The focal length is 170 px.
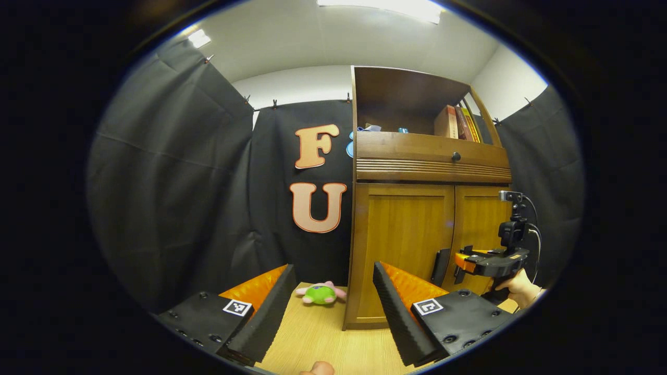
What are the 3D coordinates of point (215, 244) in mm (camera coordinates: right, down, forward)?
(-552, 295, 610)

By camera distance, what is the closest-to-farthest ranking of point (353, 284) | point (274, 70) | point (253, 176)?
1. point (353, 284)
2. point (253, 176)
3. point (274, 70)

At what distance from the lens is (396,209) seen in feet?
1.292

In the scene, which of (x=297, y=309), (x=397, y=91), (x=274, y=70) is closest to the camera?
(x=297, y=309)

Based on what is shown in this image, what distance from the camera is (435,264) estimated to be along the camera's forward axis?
35.0 cm

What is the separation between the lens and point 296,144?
3.353 ft

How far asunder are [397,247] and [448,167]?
0.285 metres

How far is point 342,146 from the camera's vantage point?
0.970m

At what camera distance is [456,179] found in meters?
0.368

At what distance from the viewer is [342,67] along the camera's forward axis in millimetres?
1960

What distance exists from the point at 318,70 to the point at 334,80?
41.8cm

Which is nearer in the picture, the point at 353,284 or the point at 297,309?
the point at 353,284

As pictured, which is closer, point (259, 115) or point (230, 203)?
point (230, 203)

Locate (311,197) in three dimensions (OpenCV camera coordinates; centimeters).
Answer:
(-12.1, 5.2, 94.9)

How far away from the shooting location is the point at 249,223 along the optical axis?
872 mm

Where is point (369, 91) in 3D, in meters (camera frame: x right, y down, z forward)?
(0.195, -0.582, 0.718)

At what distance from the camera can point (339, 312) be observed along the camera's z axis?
55.4 centimetres

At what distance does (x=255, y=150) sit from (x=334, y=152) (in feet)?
1.721

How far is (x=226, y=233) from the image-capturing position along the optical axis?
0.697m

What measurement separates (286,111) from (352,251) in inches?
46.70

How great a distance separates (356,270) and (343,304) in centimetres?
45.2

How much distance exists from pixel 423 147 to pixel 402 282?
0.417 meters

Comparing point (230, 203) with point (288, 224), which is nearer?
point (230, 203)
